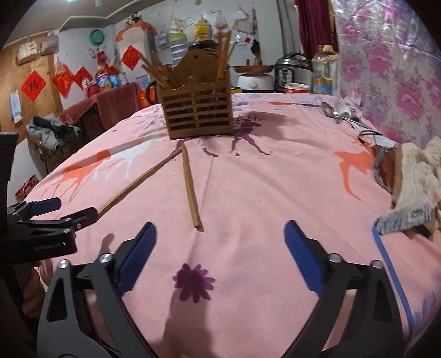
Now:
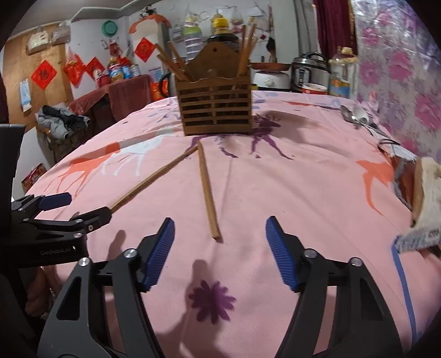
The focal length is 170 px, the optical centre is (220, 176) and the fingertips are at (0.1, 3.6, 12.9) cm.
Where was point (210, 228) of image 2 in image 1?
[191, 218]
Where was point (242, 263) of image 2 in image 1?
[220, 247]
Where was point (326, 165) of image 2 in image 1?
[303, 157]
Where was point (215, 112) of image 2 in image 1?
[198, 116]
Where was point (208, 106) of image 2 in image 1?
[190, 110]
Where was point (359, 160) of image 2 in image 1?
[337, 151]
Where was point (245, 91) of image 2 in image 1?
[224, 95]
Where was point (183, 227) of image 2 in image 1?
[168, 220]
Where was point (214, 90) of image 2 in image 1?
[196, 95]
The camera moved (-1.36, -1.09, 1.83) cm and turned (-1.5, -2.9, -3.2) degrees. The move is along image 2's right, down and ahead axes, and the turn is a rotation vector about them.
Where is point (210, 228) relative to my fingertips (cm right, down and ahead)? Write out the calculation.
In image 1: (191, 218)
Lens distortion: small
Without the rotation = (191, 218) rotated by (1.5, 2.9, 3.2) degrees = (198, 212)
Disparity in y = 212 - 228 = -16 px
Pixels from centre = 212 - 176 = 36 px
Depth = (focal length × move down - pixels from centre × move ahead) / disparity = (170 × (-1.09) - 36 × 1.83) / (-16) = (-185.3 - 65.88) / (-16) = -251.18 / (-16) = 15.7 cm
Right of the camera ≈ -1.0 cm
Down from the camera ≈ 5.0 cm
Offset = (right, down, depth) - fingertips = (-1.0, 5.0, 15.7) - (0.1, 3.6, 12.9) = (-1.1, 1.4, 2.8) cm
Is that point where the fingertips would close? no
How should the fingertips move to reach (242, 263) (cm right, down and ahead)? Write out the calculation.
In image 1: (220, 247)
Lens distortion: too large to triangulate
Estimated depth ≈ 12.3 cm
Right of the camera ≈ 1.7 cm
Down from the camera ≈ 7.0 cm
Offset = (right, down, depth) - fingertips = (1.7, 7.0, 12.3) - (0.1, 3.6, 12.9) = (1.6, 3.4, -0.6) cm
Is that point where the fingertips would close? no
